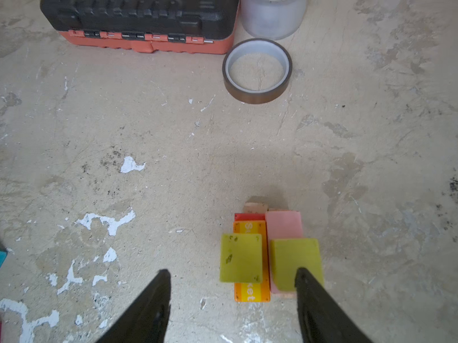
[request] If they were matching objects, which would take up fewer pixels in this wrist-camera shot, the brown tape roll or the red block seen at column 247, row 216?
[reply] the brown tape roll
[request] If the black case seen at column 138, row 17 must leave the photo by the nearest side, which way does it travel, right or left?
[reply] left
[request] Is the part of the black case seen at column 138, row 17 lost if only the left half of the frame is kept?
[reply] no
